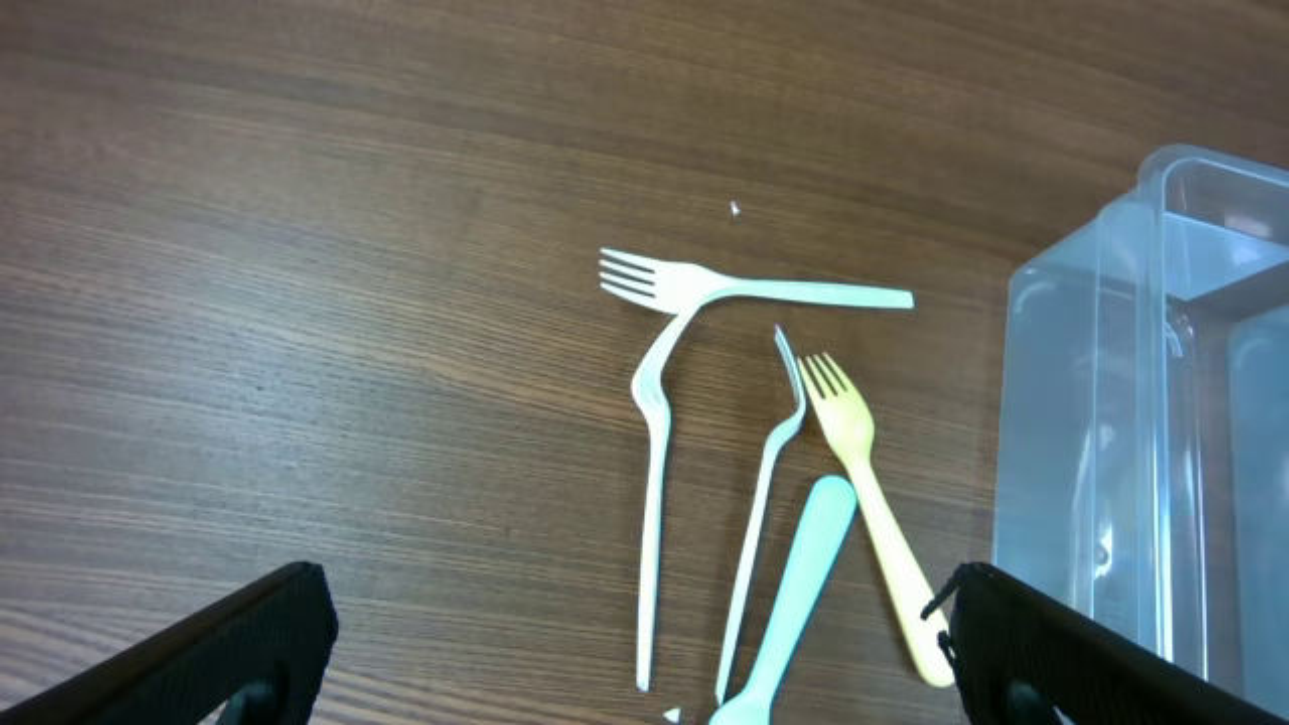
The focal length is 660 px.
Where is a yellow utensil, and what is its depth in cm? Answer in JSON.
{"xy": [842, 413], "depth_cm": 31.4}
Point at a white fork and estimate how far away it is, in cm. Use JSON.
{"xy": [669, 288], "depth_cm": 32.4}
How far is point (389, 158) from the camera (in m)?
0.32
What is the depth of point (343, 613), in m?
0.27
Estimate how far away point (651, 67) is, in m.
0.36
